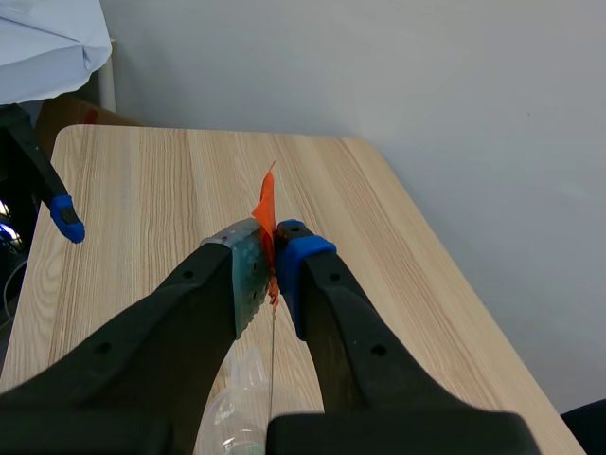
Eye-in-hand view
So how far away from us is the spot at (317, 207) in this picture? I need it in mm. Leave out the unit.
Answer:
627
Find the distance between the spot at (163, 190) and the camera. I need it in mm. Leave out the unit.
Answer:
566
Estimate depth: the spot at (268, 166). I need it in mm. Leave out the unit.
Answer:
670
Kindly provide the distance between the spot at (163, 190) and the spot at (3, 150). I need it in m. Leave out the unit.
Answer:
0.330
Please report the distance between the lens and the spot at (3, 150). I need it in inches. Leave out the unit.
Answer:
9.3
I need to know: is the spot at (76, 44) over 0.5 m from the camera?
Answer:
Yes
